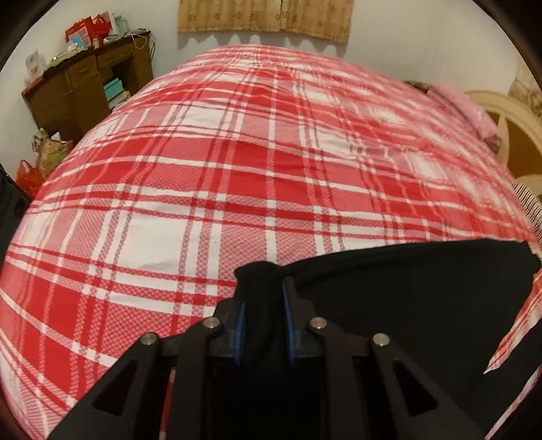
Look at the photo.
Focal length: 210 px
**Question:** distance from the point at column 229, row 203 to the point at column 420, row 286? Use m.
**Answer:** 0.16 meters

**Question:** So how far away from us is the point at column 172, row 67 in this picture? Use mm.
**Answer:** 1390 millimeters

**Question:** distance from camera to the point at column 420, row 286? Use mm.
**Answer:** 120 millimeters

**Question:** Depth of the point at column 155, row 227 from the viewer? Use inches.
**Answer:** 5 inches

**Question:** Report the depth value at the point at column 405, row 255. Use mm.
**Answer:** 133 millimeters

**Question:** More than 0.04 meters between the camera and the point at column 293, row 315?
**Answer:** Yes

